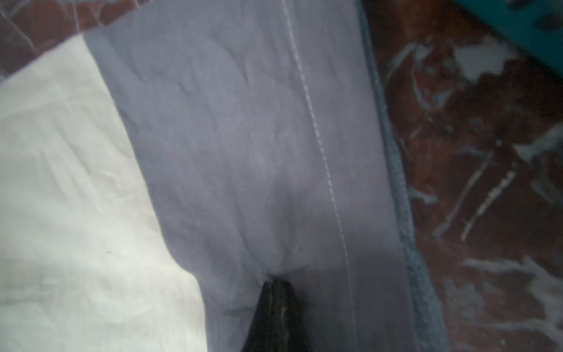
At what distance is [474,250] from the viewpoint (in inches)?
3.24

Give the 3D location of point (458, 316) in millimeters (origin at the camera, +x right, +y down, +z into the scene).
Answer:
(79, 57, 86)

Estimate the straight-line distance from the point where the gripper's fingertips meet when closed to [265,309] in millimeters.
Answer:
23

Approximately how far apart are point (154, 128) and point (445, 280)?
0.141m

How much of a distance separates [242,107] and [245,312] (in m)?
0.091

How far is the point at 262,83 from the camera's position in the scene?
0.076 meters

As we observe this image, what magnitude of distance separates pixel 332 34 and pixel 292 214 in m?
0.069

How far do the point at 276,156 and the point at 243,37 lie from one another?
0.044 metres

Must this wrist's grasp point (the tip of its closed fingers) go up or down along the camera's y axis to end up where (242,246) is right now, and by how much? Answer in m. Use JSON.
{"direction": "up", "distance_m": 0.020}

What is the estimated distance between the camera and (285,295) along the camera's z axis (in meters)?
0.081

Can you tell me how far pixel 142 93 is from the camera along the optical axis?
0.086 metres

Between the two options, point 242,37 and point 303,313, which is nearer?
point 242,37

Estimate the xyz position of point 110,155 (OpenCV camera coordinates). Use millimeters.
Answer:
(-76, -9, 91)

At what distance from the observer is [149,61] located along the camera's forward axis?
8.4 cm

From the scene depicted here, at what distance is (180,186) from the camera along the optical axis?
8.9 cm

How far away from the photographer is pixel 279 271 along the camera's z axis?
9.3 cm

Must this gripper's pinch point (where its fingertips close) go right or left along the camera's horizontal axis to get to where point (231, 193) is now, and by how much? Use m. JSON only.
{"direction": "left", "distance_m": 0.021}

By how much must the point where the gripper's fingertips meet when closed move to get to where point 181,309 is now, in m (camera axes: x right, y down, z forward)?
(-0.047, 0.010, 0.001)

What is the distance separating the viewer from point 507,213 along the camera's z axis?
7.9 centimetres

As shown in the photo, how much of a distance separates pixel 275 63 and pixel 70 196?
0.113m

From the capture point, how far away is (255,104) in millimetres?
78

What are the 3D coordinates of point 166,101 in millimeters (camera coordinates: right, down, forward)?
(-47, -30, 84)

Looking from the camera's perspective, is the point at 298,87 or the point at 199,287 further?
the point at 199,287

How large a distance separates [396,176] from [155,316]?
12.7cm
